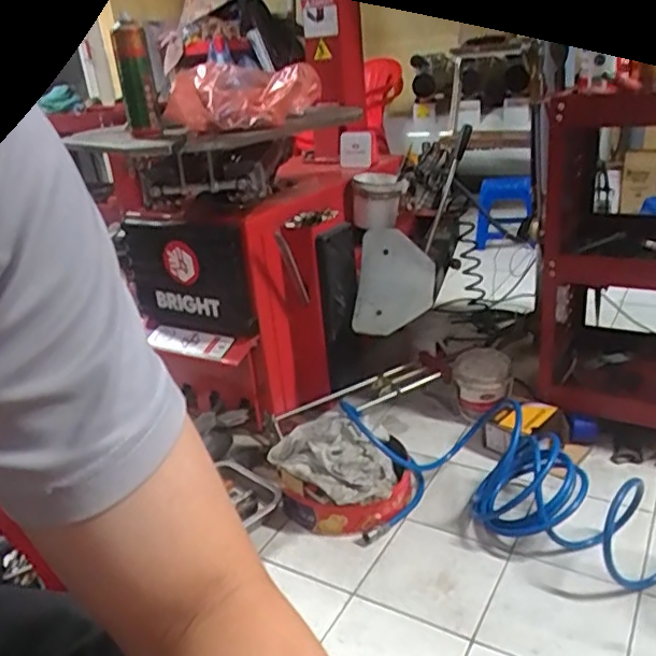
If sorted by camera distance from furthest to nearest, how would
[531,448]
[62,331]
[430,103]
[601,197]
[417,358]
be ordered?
[430,103] > [417,358] > [601,197] > [531,448] > [62,331]

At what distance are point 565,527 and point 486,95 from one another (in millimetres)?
1882

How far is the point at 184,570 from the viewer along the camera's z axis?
10.85 inches

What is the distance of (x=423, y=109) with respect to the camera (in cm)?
255.0

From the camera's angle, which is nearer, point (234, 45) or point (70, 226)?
point (70, 226)

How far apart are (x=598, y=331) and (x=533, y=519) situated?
22.56 inches

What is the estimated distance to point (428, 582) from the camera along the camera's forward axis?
3.353 feet

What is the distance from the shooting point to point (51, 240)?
0.229 metres

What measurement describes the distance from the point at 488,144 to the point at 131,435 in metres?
2.302

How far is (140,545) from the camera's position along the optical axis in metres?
0.263

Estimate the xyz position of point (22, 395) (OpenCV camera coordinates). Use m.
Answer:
(-0.113, 0.025, 0.233)

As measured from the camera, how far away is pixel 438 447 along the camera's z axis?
53.61 inches

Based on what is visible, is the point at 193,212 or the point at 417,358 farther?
the point at 417,358

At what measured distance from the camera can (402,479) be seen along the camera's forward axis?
119.4 centimetres

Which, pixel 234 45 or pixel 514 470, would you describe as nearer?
pixel 514 470

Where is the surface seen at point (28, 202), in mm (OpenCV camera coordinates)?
(-103, -43, 219)

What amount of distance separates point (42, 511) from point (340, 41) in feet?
4.614

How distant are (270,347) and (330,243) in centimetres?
24.9

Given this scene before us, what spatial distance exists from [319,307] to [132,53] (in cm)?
58.4

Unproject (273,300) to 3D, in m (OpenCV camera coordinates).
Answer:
(-0.110, -0.056, 1.285)

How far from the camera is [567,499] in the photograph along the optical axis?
1.100 meters

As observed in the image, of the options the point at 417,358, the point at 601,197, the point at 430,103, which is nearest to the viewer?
the point at 601,197

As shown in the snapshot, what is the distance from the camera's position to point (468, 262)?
163.9cm
